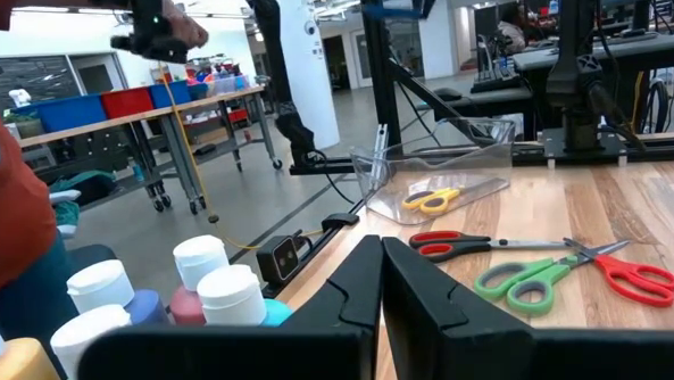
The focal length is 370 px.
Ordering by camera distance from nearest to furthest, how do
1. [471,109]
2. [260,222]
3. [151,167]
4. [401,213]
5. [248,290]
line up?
[248,290] < [401,213] < [471,109] < [260,222] < [151,167]

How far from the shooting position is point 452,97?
1200mm

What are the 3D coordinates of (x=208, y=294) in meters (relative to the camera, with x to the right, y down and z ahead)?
(-0.060, 0.049, 0.176)

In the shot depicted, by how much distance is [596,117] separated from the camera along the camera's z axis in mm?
635

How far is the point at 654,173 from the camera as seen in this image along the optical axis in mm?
565

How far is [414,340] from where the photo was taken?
0.072 m

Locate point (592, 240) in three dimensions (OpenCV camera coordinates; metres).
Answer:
(0.308, 0.061, 0.434)

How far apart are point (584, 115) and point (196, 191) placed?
2.807m

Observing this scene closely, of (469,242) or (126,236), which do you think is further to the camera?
(126,236)

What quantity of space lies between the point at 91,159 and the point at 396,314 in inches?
132.79

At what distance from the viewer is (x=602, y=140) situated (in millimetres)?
671

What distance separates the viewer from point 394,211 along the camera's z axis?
1.927 feet

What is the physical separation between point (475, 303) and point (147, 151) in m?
3.429

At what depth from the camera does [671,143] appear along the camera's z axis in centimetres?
62.9

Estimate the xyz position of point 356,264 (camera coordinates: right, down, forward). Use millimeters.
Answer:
(4, 17, 83)

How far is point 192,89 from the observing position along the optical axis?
3484mm

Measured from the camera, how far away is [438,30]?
4739 millimetres

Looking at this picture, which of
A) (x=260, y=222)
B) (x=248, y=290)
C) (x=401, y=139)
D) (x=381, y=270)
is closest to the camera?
(x=381, y=270)

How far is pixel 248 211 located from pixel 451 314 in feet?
9.519

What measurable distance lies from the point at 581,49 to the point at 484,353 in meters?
0.735

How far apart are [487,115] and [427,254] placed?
864 millimetres

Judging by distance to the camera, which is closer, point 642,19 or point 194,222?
point 642,19

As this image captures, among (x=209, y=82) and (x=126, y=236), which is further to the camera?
(x=209, y=82)
